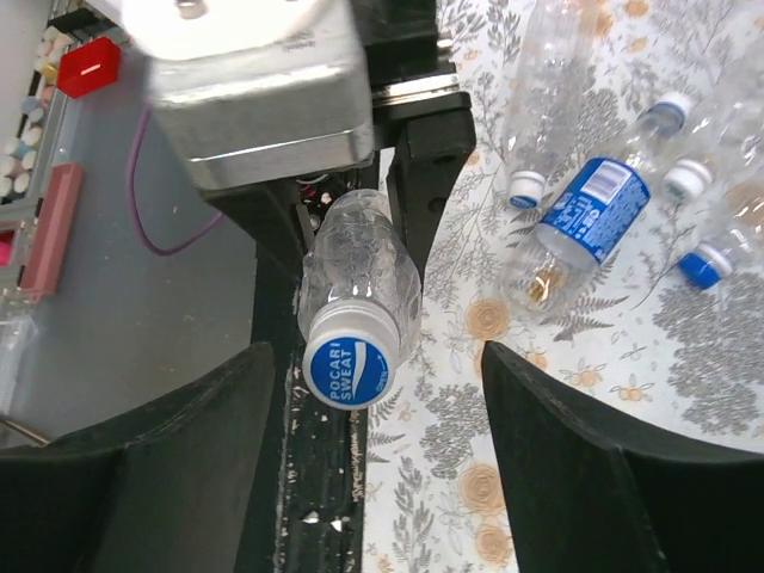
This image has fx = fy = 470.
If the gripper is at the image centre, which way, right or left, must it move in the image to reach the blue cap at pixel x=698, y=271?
right
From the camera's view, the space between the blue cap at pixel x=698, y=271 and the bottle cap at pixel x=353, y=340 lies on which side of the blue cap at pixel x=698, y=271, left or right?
left
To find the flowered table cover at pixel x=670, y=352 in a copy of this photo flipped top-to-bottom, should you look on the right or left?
right
